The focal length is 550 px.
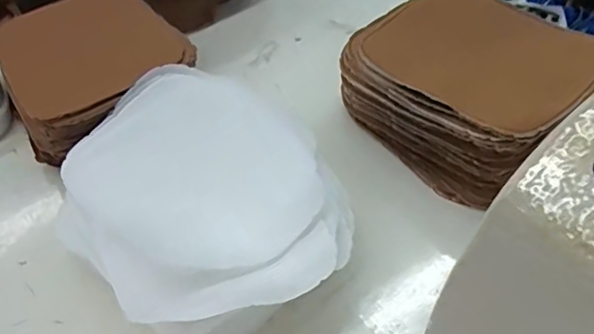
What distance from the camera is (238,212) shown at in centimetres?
30.5

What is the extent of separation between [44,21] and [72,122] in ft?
0.458

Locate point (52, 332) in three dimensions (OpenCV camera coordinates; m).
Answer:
(-0.142, 0.096, 0.310)

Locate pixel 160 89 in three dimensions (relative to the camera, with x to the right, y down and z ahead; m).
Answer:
(-0.093, -0.053, 0.368)

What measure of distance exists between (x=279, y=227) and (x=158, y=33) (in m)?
0.291

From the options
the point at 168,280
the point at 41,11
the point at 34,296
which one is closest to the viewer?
the point at 168,280

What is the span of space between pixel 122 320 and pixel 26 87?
27.6cm

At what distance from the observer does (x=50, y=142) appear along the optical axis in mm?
367

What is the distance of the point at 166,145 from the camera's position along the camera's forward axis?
0.338m

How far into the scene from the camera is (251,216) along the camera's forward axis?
0.302 metres

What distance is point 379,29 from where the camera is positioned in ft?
1.346

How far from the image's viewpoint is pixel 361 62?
388 mm

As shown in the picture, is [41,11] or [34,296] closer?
[34,296]

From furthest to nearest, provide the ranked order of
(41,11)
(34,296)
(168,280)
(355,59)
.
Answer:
(41,11) → (355,59) → (34,296) → (168,280)

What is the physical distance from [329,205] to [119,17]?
28.3 cm

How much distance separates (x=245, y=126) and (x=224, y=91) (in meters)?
0.040

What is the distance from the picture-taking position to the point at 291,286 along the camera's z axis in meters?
0.275

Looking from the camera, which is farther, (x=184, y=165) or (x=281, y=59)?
(x=281, y=59)

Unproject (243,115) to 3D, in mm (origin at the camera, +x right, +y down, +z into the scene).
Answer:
(-34, -33, 346)

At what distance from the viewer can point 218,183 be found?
0.320 metres

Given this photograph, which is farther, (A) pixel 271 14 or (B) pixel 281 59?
(A) pixel 271 14

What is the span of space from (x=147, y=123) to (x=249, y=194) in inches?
3.66

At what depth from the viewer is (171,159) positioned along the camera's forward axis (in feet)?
1.085
